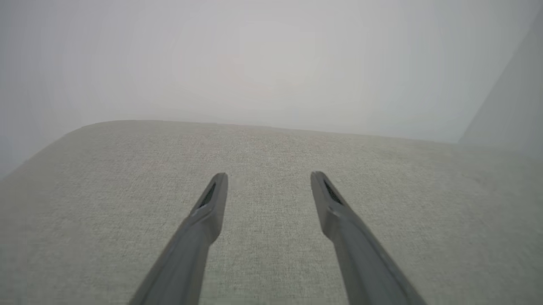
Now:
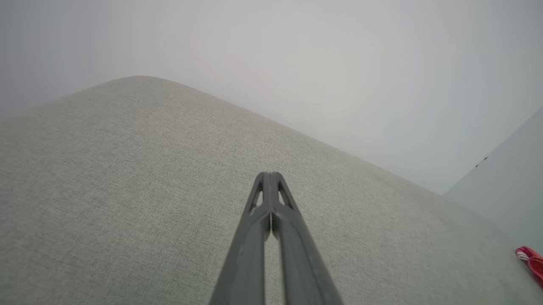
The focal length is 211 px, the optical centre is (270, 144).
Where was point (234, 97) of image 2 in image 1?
[200, 112]
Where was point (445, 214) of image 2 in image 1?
[478, 171]
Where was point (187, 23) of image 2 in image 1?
[115, 49]
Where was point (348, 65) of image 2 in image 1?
[312, 34]
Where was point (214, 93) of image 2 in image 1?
[177, 115]
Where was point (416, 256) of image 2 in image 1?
[472, 252]
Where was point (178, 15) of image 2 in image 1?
[102, 43]
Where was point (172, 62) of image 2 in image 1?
[118, 98]
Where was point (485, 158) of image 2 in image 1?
[493, 86]
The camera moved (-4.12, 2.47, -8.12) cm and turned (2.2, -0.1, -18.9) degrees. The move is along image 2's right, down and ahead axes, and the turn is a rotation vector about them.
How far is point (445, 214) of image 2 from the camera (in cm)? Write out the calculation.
Same point in image 1: (478, 171)
Lens distortion: too large to triangulate
Depth ≈ 41.0 cm
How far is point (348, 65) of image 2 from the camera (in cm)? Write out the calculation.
Same point in image 1: (312, 34)
Lens distortion: small
Without the rotation = (312, 34) rotated by (-2.2, 0.1, 18.9) degrees = (343, 63)
Disparity in x = 343 - 348 = -5 px, too small to triangulate
Depth ≈ 56.3 cm
